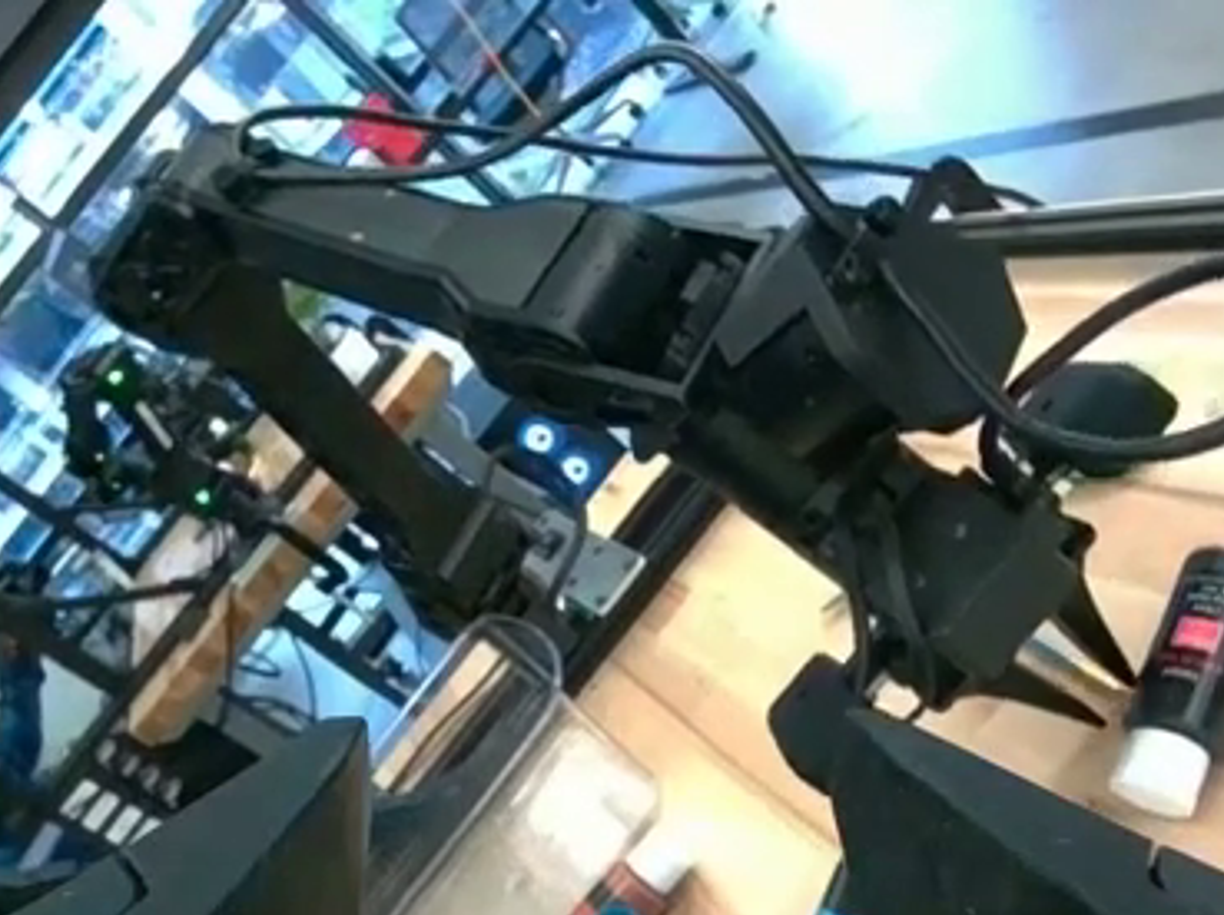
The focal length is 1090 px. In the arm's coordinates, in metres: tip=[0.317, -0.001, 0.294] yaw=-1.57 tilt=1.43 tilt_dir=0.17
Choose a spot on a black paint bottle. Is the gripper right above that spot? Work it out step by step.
Black paint bottle: at (1209, 641)
Where the gripper would land: below the picture
Gap right in the picture ≈ 0.040 m
Gap up in the picture ≈ 0.228 m
Picture right, in the arm's axes = (cos(yaw), sin(yaw)) = (cos(-1.57), sin(-1.57)) = (0.001, -1.000)
Picture up, in the arm's axes = (-sin(yaw), cos(yaw)) = (1.000, 0.001)
Move = gap right · picture right + gap up · picture up = 0.040 · (0.001, -1.000) + 0.228 · (1.000, 0.001) = (0.228, -0.040) m
New position = tip + move = (0.317, -0.001) + (0.228, -0.040) = (0.545, -0.041) m
Length of the move = √(0.228² + (-0.040)²) = 0.231 m
Lined up (within 0.02 m)? 0.231 ≥ 0.02, so no
